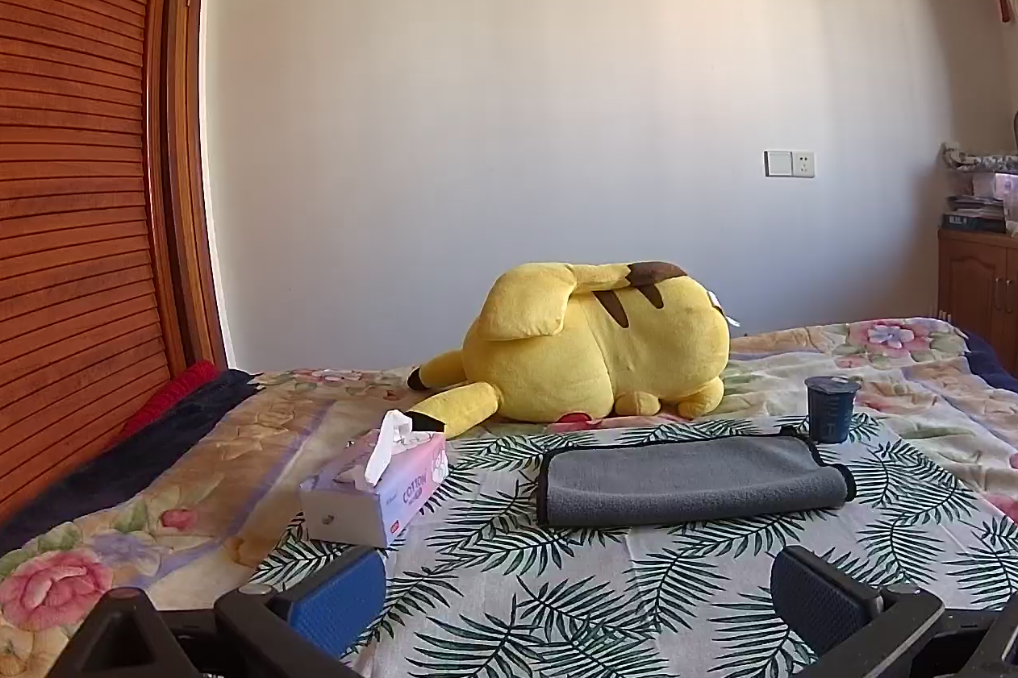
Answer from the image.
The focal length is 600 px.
Trading the positions of the yellow plush toy at 594,353 and the dark blue cup at 832,405, which of them, the dark blue cup at 832,405 or the yellow plush toy at 594,353, moves to the left?
the dark blue cup
In the horizontal range covered by the dark blue cup at 832,405 and the yellow plush toy at 594,353, is the yellow plush toy at 594,353 at the left or right end?
left
